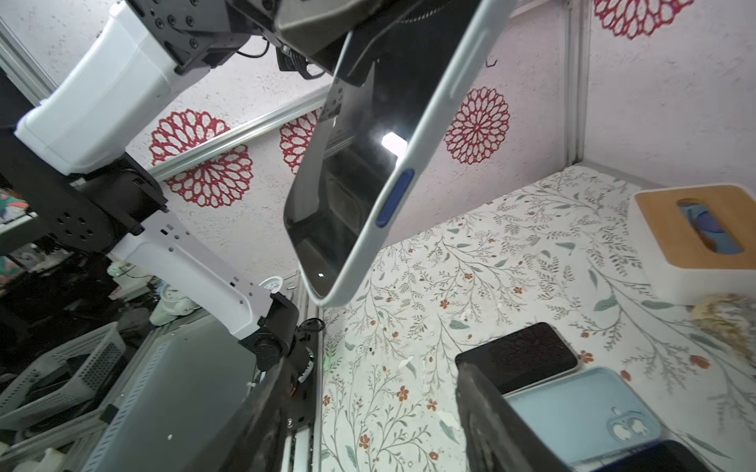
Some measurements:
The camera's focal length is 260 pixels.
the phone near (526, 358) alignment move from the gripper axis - 206 millimeters right, 221 millimeters down
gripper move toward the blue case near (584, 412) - 240 millimeters right, 223 millimeters down, 125 millimeters forward
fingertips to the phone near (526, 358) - 358 millimeters
